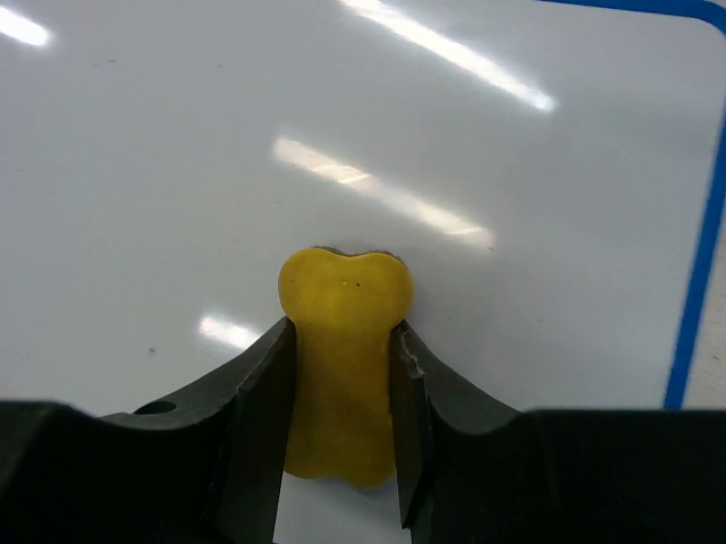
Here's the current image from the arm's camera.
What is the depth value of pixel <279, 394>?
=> 11.6 centimeters
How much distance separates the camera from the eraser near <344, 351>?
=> 12.7 centimeters
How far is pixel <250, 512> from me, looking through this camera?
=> 8.6 centimeters
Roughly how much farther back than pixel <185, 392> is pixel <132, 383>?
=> 9.0 centimeters
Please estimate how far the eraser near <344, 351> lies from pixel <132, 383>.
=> 10.2 centimeters
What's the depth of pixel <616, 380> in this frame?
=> 16.7 centimeters
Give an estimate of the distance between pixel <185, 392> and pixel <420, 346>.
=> 5.9 centimeters
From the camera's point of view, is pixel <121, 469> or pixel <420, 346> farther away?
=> pixel <420, 346>
